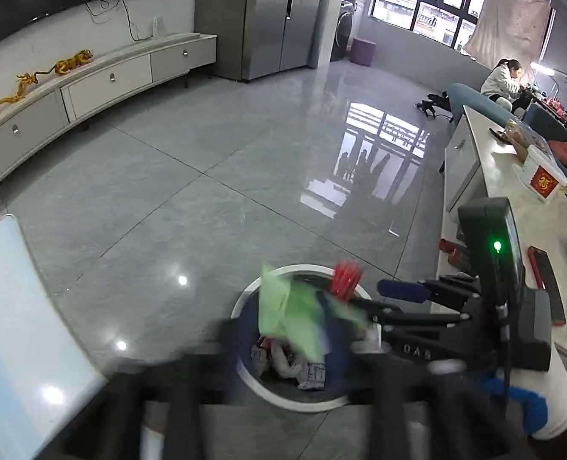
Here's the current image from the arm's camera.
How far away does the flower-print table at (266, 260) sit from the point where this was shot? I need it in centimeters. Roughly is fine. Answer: Not in frame
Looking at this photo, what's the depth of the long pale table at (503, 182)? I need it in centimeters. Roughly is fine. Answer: Around 50 cm
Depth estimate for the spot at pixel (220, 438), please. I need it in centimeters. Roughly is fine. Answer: Around 44 cm
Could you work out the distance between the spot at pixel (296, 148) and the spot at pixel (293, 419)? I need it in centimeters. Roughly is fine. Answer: Around 110 cm
